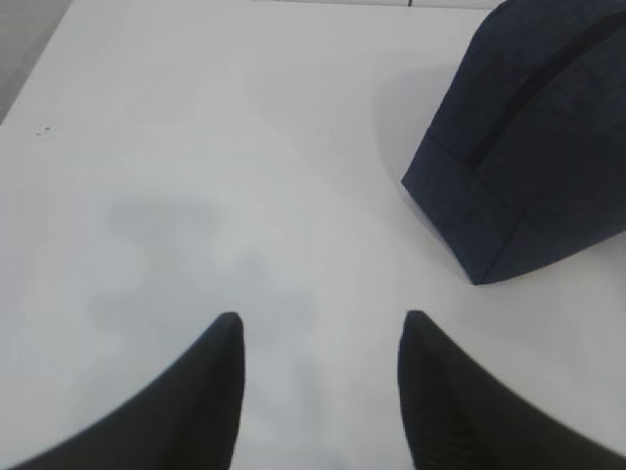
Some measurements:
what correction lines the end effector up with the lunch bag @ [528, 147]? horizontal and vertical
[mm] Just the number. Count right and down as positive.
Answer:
125, -9
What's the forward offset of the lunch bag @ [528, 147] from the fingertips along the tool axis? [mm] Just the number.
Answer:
185
